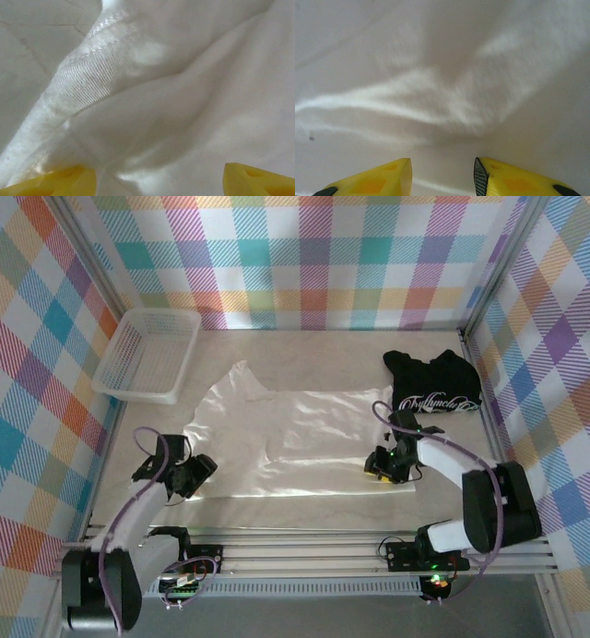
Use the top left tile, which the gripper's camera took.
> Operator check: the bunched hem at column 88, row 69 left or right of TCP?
Left.
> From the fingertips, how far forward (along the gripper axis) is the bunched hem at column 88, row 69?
About 15 millimeters.
